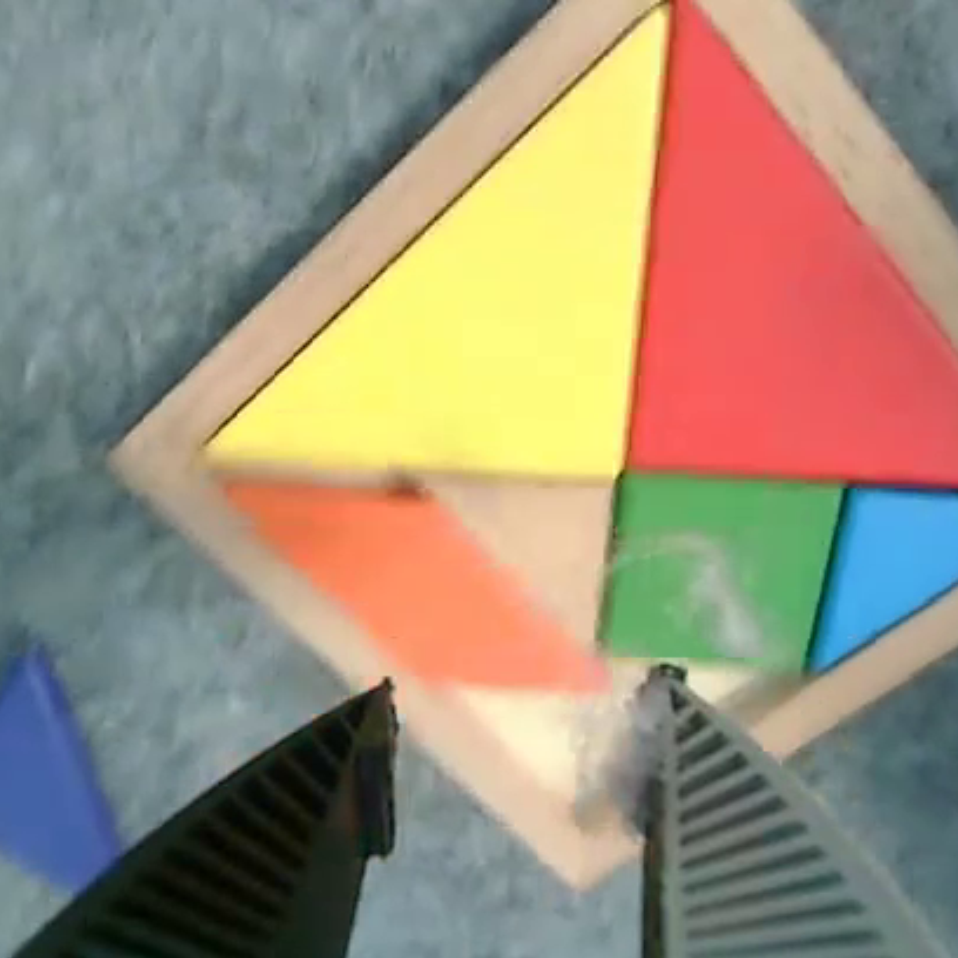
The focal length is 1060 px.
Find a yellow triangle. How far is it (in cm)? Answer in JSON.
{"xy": [494, 306], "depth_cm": 16.0}
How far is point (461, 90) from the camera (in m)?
0.157
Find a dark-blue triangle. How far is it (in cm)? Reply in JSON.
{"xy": [29, 761], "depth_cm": 20.2}
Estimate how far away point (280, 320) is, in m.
0.164
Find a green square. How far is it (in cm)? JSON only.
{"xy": [717, 564], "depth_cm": 17.5}
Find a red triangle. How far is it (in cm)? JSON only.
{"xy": [801, 306], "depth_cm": 15.8}
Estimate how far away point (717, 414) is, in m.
0.165
